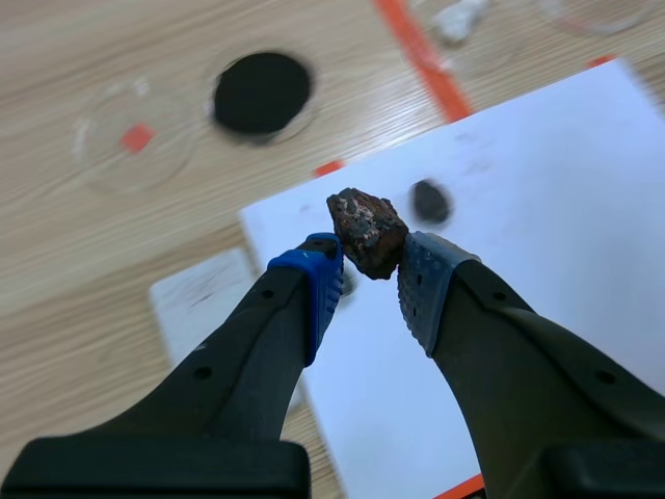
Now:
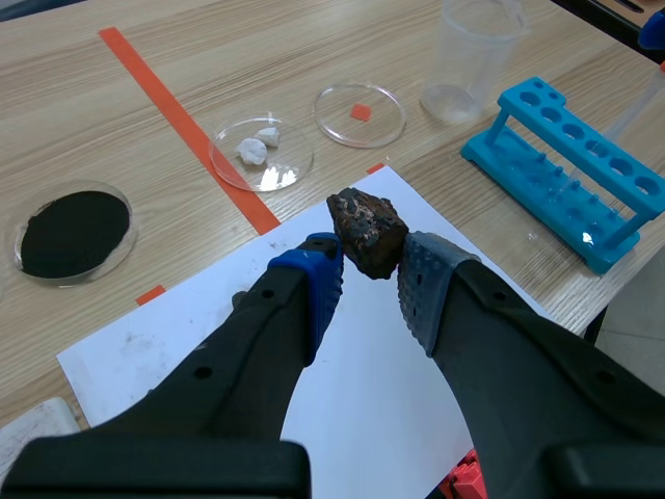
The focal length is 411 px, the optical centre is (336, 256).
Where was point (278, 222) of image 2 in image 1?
[472, 112]
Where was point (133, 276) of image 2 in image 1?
[312, 145]
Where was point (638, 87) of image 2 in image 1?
out of view
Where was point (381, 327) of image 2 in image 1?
[575, 251]
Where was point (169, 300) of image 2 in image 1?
[341, 179]
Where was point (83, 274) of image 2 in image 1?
[265, 137]
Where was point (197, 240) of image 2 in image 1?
[380, 118]
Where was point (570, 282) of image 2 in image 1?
out of view
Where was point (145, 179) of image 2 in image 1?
[332, 44]
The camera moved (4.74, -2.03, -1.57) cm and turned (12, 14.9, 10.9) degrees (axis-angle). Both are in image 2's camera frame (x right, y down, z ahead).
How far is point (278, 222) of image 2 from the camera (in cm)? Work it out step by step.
In image 1: (472, 112)
Lens distortion: small
Without the rotation = (472, 112) rotated by (-12, -14.9, -10.9) degrees = (338, 196)
Disparity in x = 338 - 278 = 60 px
Pixels from centre = 338 - 336 = 2 px
Depth = (focal length × move right - pixels from centre × move ahead) / disparity = (411 × 4.74 - 2 × (-1.57)) / 60 = (1948.14 - (-3.14)) / 60 = 1951.28 / 60 = 32.5 cm
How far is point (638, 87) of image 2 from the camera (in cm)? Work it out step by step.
In image 1: out of view, so can't triangulate
Depth ≈ 48.4 cm
